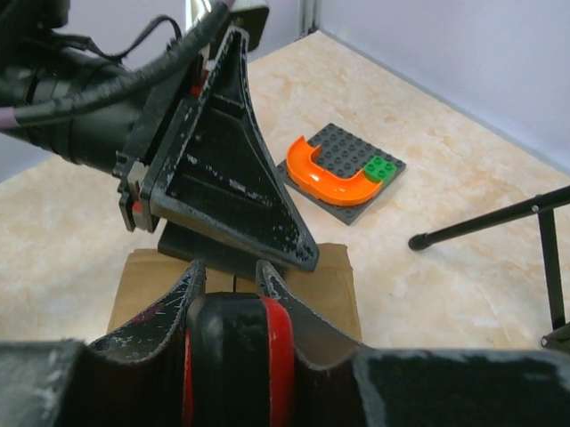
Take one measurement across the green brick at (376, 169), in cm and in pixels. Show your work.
Actual size: about 3.6 cm
Edge pixels: (366, 164), (392, 178)
Size in the image = sqrt((392 - 366)^2 + (178 - 164)^2) = 30 px
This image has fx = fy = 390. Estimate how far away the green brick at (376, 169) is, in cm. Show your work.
Depth = focal length * actual size / size in the image = 390 * 3.6 / 30 = 46.8 cm
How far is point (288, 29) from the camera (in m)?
0.766
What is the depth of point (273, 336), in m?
0.071
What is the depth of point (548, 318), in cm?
39.0
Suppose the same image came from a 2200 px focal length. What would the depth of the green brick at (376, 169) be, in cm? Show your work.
Depth = focal length * actual size / size in the image = 2200 * 3.6 / 30 = 264.0 cm
